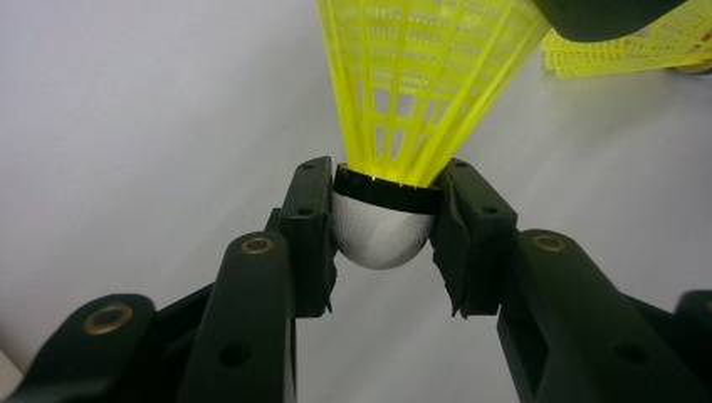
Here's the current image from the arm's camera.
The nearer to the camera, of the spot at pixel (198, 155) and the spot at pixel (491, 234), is the spot at pixel (491, 234).
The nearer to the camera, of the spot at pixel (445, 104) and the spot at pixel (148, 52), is the spot at pixel (445, 104).
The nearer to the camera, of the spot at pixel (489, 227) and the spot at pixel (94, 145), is the spot at pixel (489, 227).
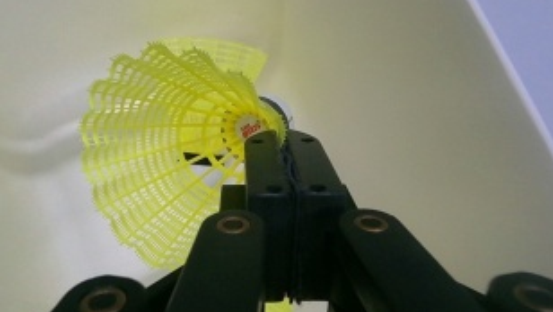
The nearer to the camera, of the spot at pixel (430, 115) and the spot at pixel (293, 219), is the spot at pixel (293, 219).
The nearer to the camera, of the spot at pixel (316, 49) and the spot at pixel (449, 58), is the spot at pixel (449, 58).
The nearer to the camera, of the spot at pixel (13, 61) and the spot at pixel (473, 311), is the spot at pixel (473, 311).
